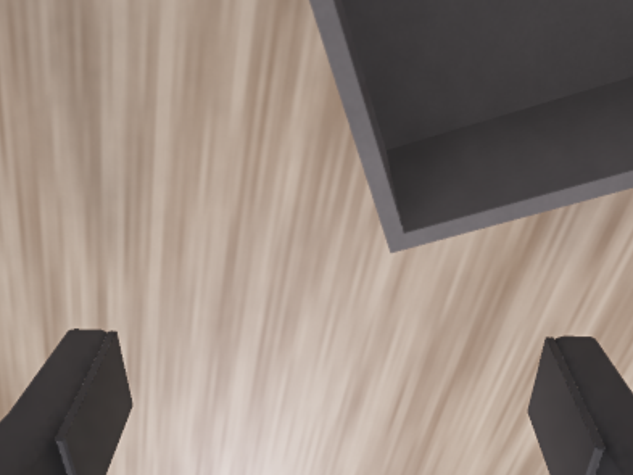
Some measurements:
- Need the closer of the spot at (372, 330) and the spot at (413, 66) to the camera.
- The spot at (413, 66) is closest.
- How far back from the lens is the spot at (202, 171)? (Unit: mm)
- Approximately 124 millimeters.
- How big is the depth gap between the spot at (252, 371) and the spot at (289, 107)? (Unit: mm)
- It's 35 millimeters farther away.
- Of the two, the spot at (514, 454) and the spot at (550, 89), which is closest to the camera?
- The spot at (550, 89) is the nearer one.
